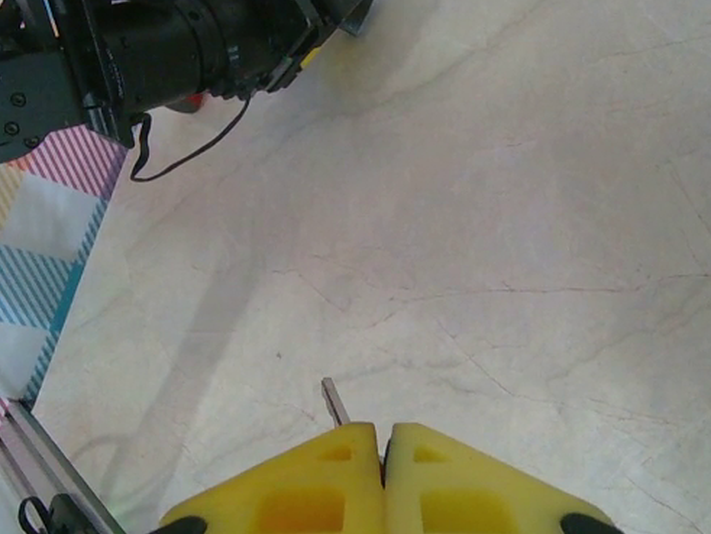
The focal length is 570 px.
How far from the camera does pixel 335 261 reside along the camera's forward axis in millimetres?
375

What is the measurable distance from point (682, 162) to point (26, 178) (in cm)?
67.9

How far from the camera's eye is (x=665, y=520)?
0.700 ft

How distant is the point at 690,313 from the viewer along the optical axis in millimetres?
224

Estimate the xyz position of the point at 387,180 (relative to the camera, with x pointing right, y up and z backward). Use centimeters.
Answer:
(2.0, 5.6, -36.1)

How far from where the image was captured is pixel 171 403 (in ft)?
1.520

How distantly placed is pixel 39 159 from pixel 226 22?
46.4 centimetres

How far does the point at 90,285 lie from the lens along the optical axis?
63.5cm

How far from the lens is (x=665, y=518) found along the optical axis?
21.4 centimetres

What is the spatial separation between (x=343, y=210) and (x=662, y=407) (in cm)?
22.4

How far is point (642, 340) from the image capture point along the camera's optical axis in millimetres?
234

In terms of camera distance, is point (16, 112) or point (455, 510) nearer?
point (455, 510)

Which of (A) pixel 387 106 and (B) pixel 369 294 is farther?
(A) pixel 387 106

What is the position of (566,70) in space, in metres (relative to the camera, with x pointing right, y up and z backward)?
(0.111, 0.104, -0.291)

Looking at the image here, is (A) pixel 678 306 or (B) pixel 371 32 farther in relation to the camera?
(B) pixel 371 32

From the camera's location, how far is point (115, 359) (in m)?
0.548

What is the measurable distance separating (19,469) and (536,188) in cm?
62.5

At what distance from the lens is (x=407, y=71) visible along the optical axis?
0.375 m

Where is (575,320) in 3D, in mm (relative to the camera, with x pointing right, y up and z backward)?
(100, -24, -255)

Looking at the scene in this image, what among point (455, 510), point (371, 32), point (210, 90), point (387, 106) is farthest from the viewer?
point (371, 32)

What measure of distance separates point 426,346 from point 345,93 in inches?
8.14

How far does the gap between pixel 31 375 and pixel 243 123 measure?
17.56 inches

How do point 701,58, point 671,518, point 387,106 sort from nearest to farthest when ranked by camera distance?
point 671,518 < point 701,58 < point 387,106
